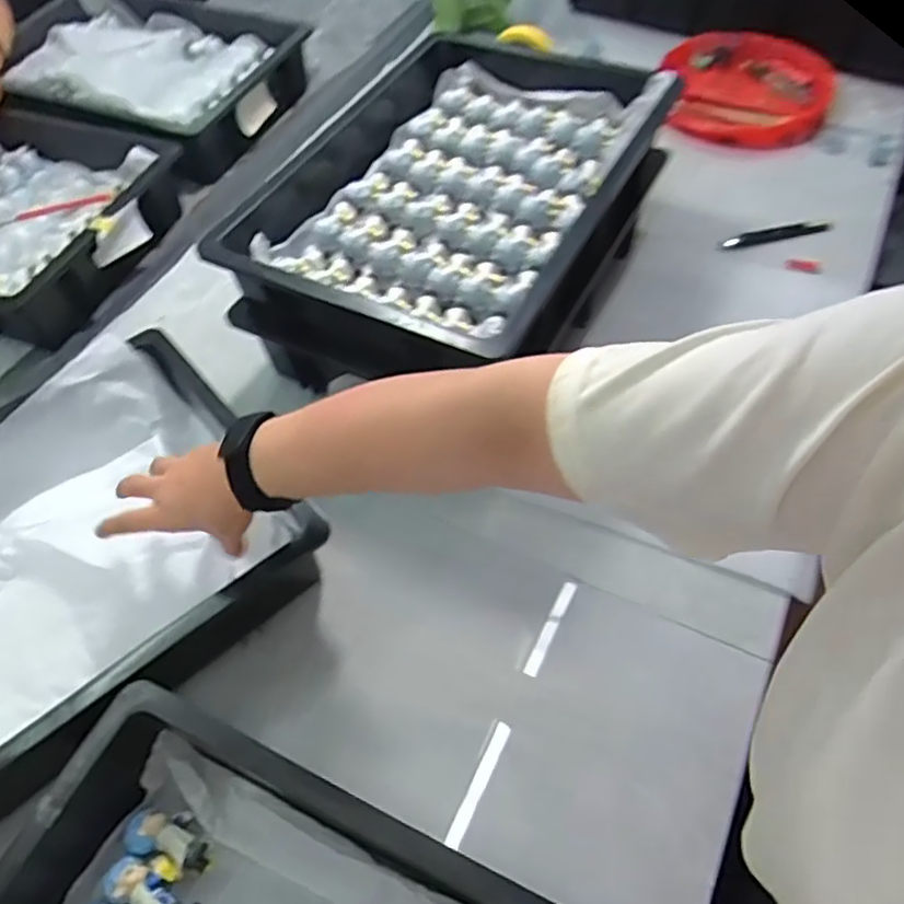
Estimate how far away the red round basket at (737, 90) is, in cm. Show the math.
Edges: (660, 67), (835, 95)
Physical size: about 26.7 cm
Apparent size = sqrt((835 - 660)^2 + (95 - 67)^2) = 177 px
Focal length: about 680 px
Distance from the camera = focal length * physical size / apparent size = 680 * 26.7 / 177 = 102.6 cm
